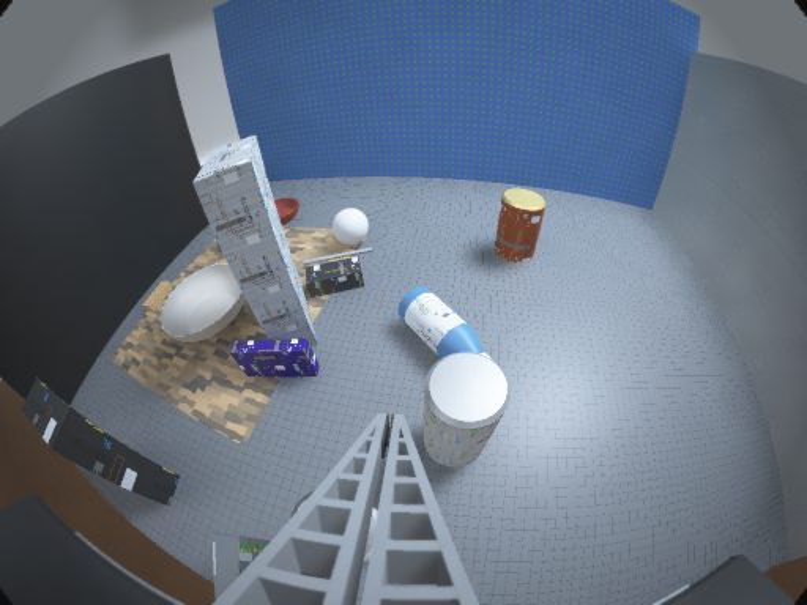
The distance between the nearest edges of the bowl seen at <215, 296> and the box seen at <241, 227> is 29 millimetres.
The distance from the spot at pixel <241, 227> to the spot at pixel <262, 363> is 170 millimetres.
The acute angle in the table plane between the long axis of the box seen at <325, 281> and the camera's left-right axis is 14°.
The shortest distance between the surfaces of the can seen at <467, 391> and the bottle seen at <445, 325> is 34 millimetres.
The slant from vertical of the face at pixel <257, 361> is 0°.
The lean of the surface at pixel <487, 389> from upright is 90°.
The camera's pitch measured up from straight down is 45°.
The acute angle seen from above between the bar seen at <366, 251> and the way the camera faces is 81°.
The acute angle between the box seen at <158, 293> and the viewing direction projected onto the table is 14°.
